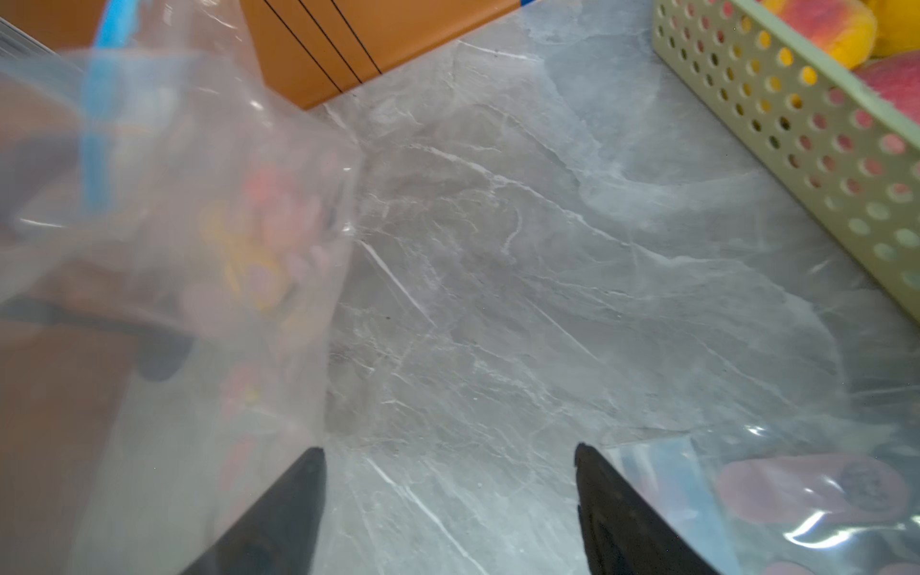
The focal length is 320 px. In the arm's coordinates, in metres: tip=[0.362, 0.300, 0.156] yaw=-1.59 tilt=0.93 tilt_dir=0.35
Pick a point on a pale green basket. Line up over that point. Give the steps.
Pale green basket: pixel (768, 112)
Spot straight below the gripper: (545, 441)
Gap right in the image ~ 0.149 m
Gap up in the image ~ 0.165 m
Image right, in the arm's axes = (cos(yaw), sin(yaw)) = (cos(-1.59), sin(-1.59)) = (-0.019, -1.000)
Image up, in the arm's axes = (-sin(yaw), cos(yaw)) = (1.000, -0.019)
Move = gap right * image right + gap up * image up = 0.149 * (-0.019, -1.000) + 0.165 * (1.000, -0.019) = (0.162, -0.152) m
Target = tip + move = (0.362, 0.300) + (0.162, -0.152) = (0.524, 0.148) m
Distance to move = sqrt(0.162**2 + (-0.152)**2) = 0.222 m
Lined up before the move (within 0.02 m)? 0.222 >= 0.02, so no
